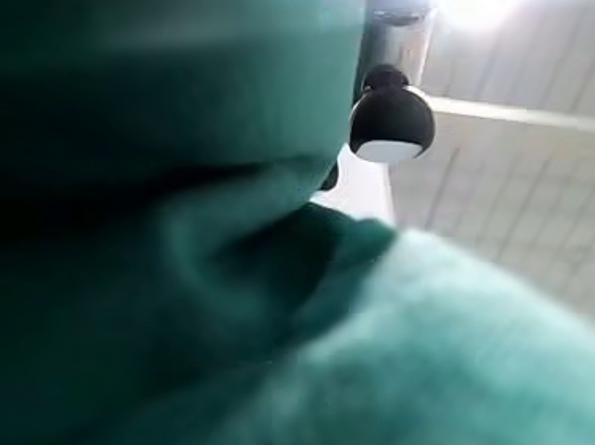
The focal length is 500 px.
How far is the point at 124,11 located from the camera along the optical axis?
0.228 feet

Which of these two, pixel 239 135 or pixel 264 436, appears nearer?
pixel 264 436

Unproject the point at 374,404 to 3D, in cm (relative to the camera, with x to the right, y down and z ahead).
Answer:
(1.2, 2.7, 7.5)

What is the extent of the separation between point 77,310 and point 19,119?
0.094 feet

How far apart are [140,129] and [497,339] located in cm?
6.9

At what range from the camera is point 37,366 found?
68 millimetres

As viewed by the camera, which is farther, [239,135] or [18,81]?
[239,135]

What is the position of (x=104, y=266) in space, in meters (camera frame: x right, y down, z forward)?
(-0.031, 0.007, 0.077)

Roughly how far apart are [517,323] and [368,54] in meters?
0.10

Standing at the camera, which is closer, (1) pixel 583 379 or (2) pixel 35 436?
(2) pixel 35 436

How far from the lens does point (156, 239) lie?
8.0cm

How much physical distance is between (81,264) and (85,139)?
0.064 feet

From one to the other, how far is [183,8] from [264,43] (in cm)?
1.7

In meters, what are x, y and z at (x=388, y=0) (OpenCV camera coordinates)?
(0.021, -0.053, 0.128)

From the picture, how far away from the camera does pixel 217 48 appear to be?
0.08 m

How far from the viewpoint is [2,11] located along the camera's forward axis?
0.200 ft

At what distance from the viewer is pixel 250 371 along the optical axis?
7.7cm

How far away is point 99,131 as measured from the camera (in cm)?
7.3

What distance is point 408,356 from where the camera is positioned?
8.3cm

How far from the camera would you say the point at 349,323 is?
8.7 cm
